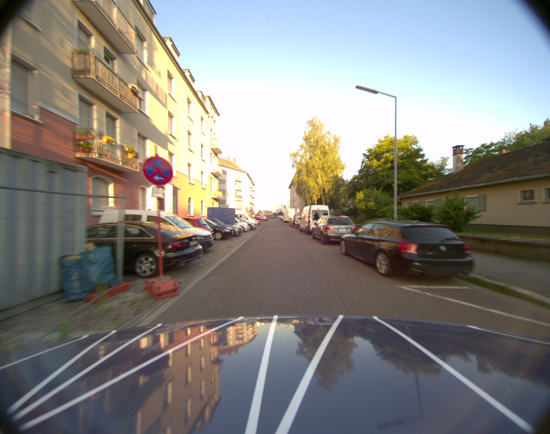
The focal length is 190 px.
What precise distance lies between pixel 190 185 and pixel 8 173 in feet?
60.4

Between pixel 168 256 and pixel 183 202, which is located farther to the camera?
pixel 183 202

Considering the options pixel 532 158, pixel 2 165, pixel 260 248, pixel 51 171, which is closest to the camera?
pixel 2 165

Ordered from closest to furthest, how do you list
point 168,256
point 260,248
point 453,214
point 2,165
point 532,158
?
point 2,165, point 168,256, point 260,248, point 453,214, point 532,158

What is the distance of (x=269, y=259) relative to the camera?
24.9ft

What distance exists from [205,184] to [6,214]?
23.1m

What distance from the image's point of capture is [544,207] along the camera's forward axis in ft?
34.8

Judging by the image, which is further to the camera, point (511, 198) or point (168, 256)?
point (511, 198)

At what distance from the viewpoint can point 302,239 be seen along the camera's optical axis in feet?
43.6

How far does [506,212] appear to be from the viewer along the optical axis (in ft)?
40.6

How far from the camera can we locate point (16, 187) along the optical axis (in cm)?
299

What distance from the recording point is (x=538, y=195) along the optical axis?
10.9m

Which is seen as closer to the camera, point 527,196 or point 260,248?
point 260,248

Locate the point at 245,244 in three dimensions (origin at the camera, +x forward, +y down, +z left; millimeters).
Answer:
(11944, 1570, 1886)

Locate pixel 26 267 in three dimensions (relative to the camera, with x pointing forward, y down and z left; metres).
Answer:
(3.16, 0.80, 4.09)

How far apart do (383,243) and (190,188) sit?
1985 centimetres

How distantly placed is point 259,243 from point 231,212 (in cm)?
650

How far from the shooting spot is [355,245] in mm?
6290

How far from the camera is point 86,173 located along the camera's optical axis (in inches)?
362

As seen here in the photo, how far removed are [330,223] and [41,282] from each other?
9465 millimetres

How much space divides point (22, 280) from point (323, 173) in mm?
29612

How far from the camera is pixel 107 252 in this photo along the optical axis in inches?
147

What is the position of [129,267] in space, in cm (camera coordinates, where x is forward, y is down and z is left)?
(481, 120, 365)
